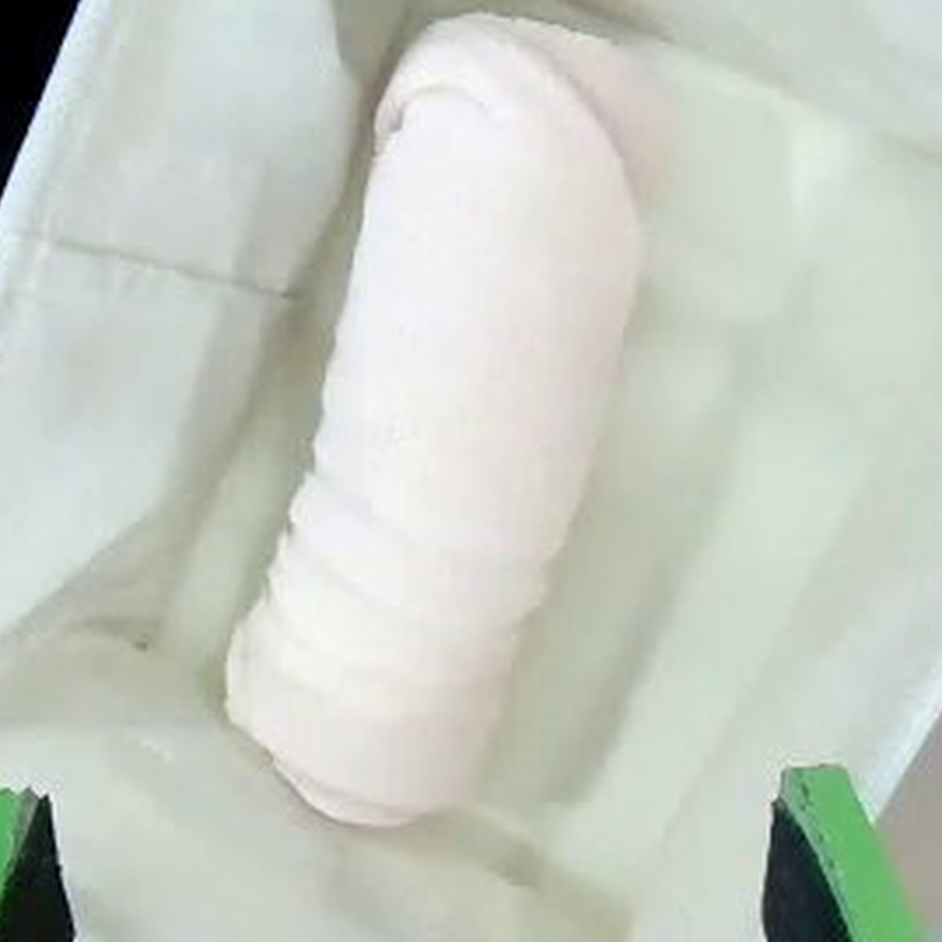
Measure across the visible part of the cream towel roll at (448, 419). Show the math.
True size ≈ 22.1 cm
Endpoints: (339, 818), (556, 28)
Apparent size = √((556 − 339)² + (818 − 28)²) = 819 px
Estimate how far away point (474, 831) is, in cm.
37.5
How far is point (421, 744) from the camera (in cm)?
34.2
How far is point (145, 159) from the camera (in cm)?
27.7
